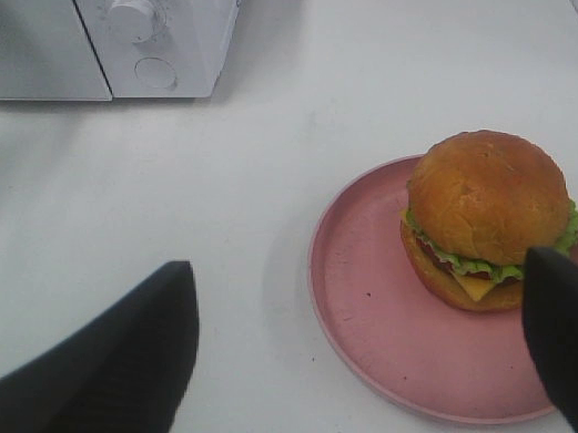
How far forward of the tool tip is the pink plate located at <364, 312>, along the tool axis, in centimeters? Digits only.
22.3
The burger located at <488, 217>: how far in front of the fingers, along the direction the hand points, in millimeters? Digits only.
200
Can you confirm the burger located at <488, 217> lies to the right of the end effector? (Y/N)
Y
